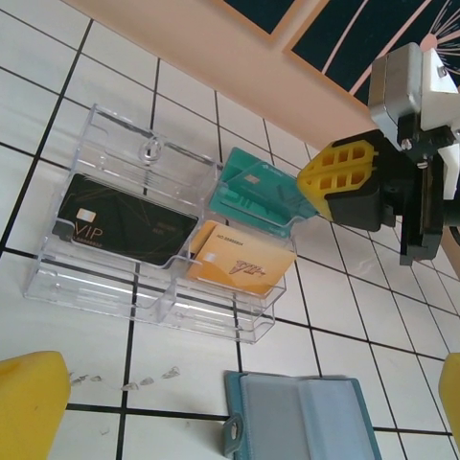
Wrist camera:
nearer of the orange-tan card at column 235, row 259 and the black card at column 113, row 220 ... black card
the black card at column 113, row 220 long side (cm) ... 9.0
